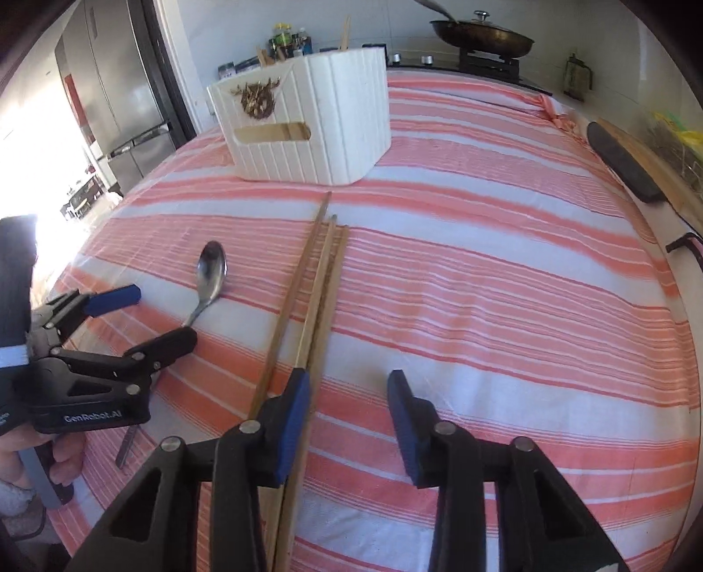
With point (565,309) as zero, what's the depth of point (448,148)?
A) 4.9 inches
B) 22.9 inches
C) 10.6 inches
D) 2.3 inches
-> A) 4.9 inches
With point (567,238) as zero, what's the depth of point (313,190)?
A) 0.7 inches
B) 2.7 inches
C) 1.1 inches
D) 1.7 inches
-> B) 2.7 inches
With point (199,372) as zero, what's the depth of point (443,232)?
A) 1.6 inches
B) 1.0 inches
C) 0.7 inches
D) 0.5 inches
-> A) 1.6 inches
What's the camera depth reading for point (465,271)?
A) 3.4 inches
B) 11.4 inches
C) 20.8 inches
D) 6.2 inches
-> D) 6.2 inches
I'm wondering how far point (448,148) is from point (313,190).
A) 3.9 inches
B) 11.1 inches
C) 6.6 inches
-> C) 6.6 inches
Kindly provide the distance between point (443,232) and point (567,238).
A) 4.5 inches
B) 8.5 inches
C) 16.0 inches
-> A) 4.5 inches
Please compute the straight-line distance between point (465,271) and point (199,372).
A) 6.9 inches
B) 4.7 inches
-> A) 6.9 inches
